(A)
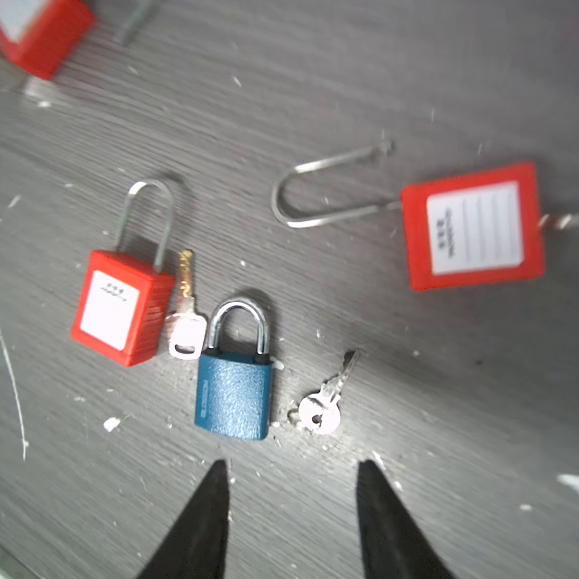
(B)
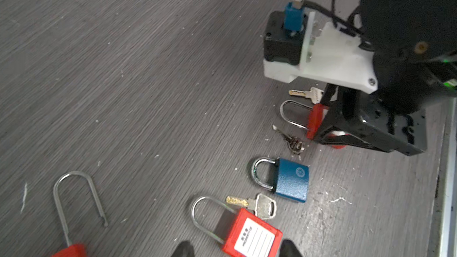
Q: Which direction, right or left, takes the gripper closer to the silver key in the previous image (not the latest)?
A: left
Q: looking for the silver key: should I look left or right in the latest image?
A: right
